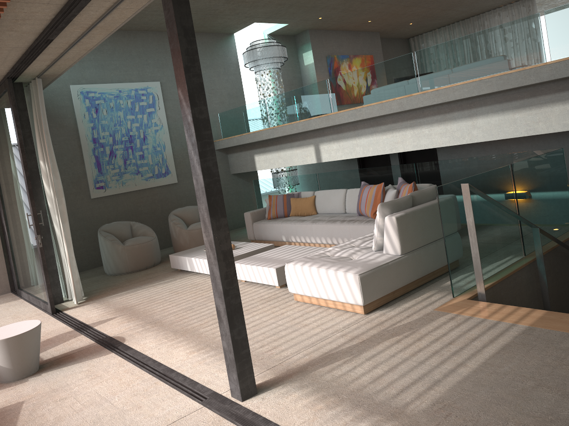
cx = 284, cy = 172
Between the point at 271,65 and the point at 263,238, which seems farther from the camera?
the point at 271,65

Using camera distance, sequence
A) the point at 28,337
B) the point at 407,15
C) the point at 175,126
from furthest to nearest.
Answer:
1. the point at 407,15
2. the point at 175,126
3. the point at 28,337

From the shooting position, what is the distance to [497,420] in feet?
8.00

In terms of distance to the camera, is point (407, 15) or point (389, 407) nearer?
point (389, 407)

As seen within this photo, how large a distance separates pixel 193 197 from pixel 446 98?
18.8ft

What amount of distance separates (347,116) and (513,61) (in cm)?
250

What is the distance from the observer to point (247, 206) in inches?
430

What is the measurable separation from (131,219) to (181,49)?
271 inches

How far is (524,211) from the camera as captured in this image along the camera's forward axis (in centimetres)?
517

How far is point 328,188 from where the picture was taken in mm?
9208

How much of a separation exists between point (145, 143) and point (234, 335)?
7.06m

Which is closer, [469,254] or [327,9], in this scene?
[469,254]

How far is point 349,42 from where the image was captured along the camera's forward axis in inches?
500

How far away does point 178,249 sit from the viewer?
8491 millimetres

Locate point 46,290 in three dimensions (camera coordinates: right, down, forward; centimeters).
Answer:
(-291, 145, 599)

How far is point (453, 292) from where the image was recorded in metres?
4.25

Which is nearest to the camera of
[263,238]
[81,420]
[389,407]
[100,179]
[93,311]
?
[389,407]

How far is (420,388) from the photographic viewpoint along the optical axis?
286 centimetres

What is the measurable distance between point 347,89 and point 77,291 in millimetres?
4821

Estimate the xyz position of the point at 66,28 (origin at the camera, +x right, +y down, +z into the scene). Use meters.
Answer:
(-2.02, -1.33, 4.54)

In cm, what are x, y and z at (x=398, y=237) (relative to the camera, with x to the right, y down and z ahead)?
(104, 60, 449)

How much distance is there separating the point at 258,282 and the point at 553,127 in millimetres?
3778

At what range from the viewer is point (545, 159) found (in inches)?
220
